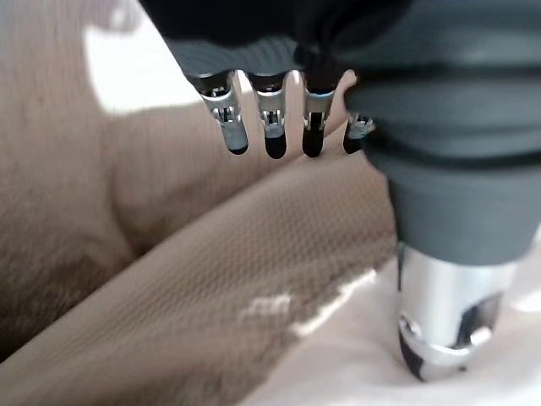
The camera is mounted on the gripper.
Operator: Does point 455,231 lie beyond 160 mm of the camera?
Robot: Nope
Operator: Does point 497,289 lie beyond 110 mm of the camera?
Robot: Nope
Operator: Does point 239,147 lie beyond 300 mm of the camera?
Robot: Nope
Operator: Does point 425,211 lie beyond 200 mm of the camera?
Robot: Nope
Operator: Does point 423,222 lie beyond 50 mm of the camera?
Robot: Yep
